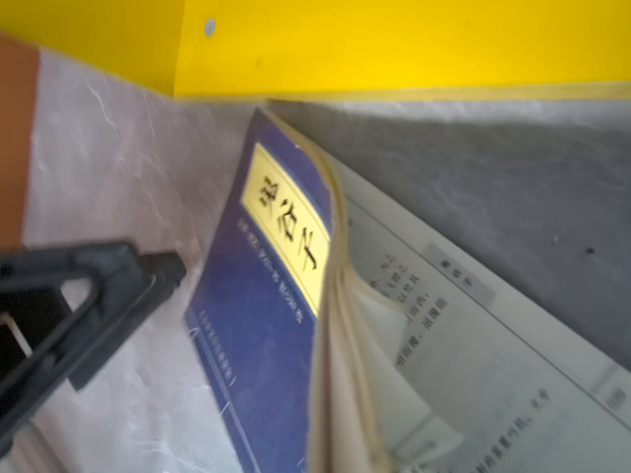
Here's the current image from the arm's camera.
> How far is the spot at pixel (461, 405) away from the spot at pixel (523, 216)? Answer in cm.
~6.8 centimetres
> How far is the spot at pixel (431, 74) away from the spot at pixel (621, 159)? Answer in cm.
~6.7 centimetres
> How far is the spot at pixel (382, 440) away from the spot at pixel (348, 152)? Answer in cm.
~11.3 centimetres
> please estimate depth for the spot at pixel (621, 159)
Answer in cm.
~9.3 centimetres
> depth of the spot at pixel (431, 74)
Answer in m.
~0.120 metres
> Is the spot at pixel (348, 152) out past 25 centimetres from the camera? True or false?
False
